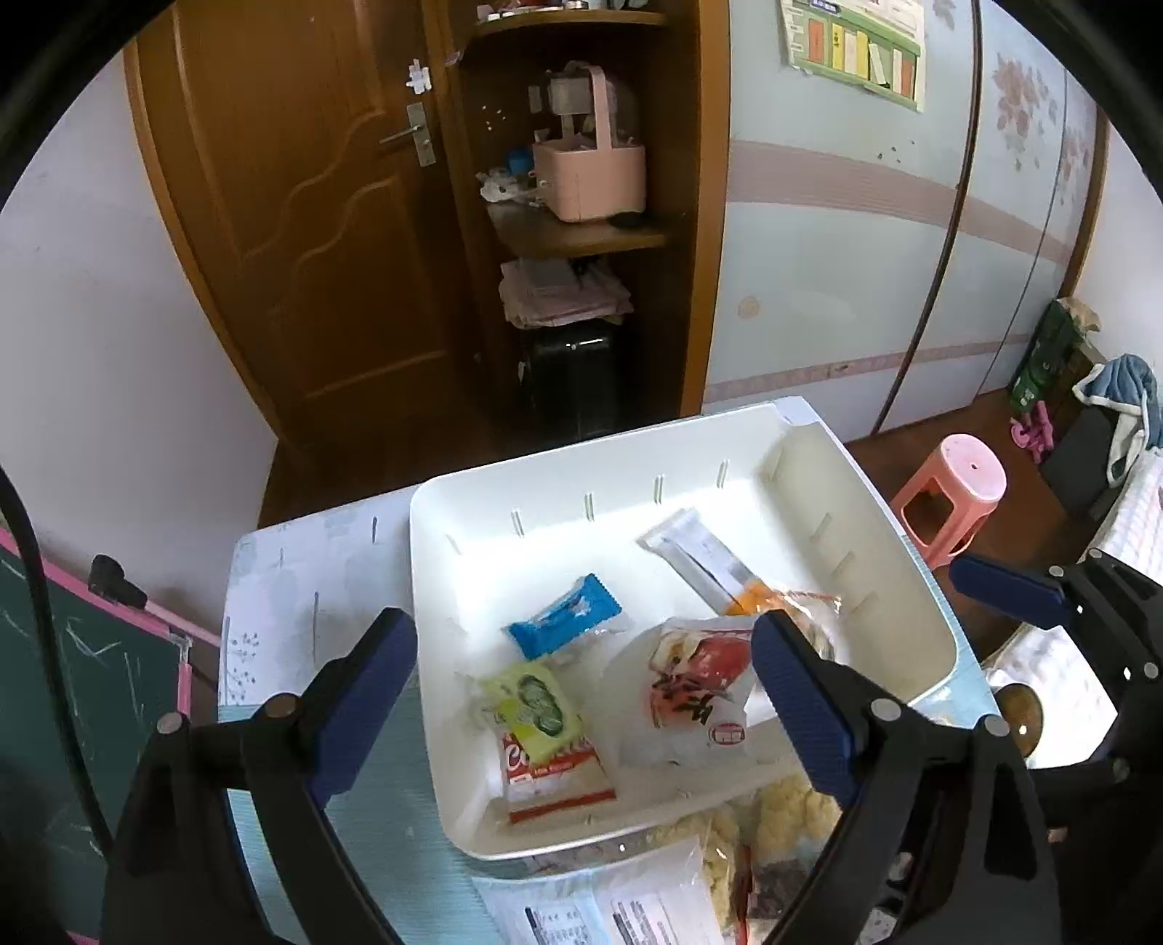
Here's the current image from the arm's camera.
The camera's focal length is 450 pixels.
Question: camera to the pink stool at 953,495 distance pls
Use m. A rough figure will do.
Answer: 0.83 m from the camera.

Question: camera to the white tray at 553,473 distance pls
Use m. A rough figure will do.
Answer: 0.33 m from the camera.

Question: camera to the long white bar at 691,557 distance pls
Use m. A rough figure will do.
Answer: 0.33 m from the camera.

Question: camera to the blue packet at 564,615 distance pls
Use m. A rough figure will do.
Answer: 0.31 m from the camera.

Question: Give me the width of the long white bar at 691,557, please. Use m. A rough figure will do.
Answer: 0.04 m or so.

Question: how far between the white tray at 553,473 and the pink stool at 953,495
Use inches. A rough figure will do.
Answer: approx 43 in

